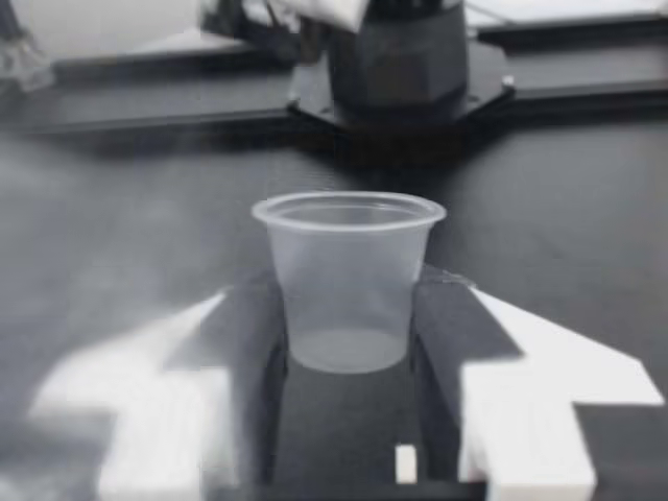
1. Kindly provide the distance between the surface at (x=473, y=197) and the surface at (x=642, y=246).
4.6 in
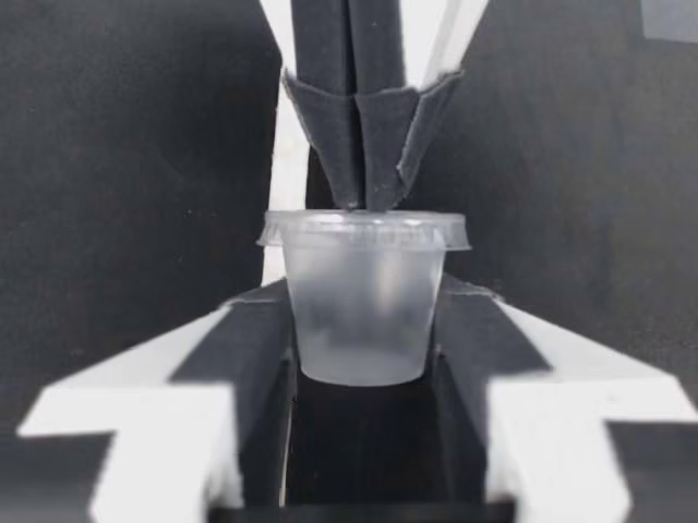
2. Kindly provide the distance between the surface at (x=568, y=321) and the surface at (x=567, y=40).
3.0 in
